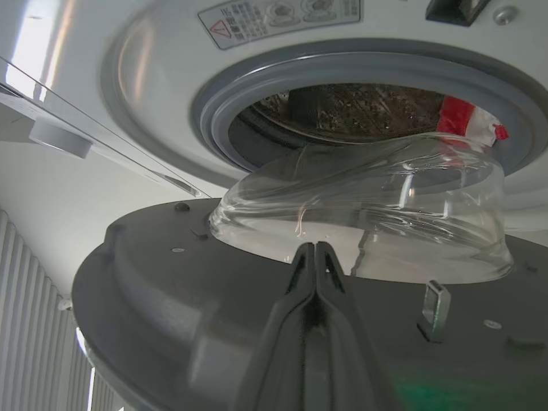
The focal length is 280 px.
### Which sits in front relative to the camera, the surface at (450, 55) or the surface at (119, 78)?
The surface at (450, 55).

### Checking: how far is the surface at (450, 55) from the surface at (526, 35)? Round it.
3 cm.

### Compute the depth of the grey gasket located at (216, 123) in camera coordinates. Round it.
25 cm.

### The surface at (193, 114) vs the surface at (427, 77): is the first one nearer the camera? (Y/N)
N.

